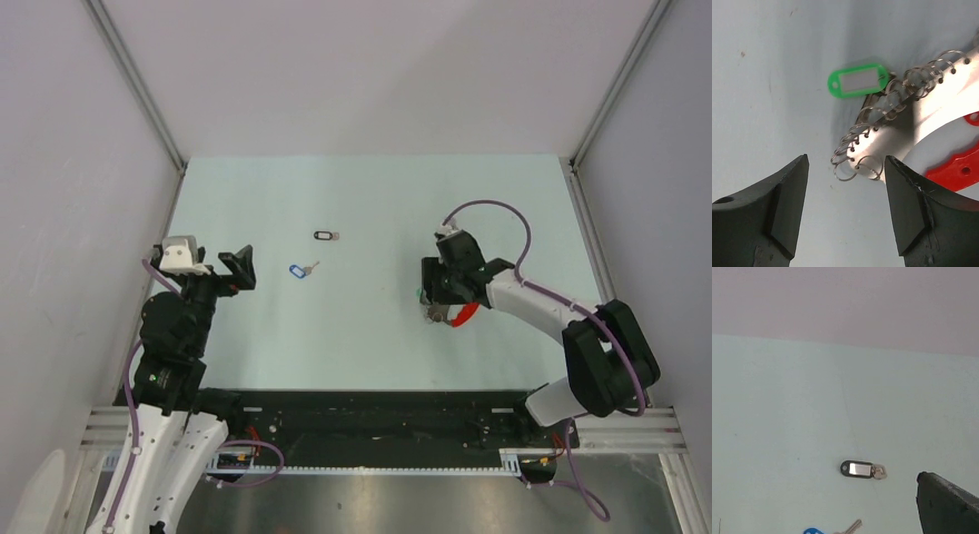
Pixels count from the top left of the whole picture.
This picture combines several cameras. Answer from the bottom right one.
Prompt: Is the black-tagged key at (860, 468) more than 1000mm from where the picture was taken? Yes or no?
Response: No

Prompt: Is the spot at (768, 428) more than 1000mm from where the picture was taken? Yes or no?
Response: No

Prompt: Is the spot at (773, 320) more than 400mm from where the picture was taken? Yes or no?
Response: Yes

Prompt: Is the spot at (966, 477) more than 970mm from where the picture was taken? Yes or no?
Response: No

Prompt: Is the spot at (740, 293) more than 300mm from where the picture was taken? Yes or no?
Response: Yes

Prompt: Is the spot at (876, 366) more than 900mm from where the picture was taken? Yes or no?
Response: No

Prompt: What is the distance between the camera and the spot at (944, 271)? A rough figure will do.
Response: 667mm

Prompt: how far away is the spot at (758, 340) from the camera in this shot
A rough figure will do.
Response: 694mm

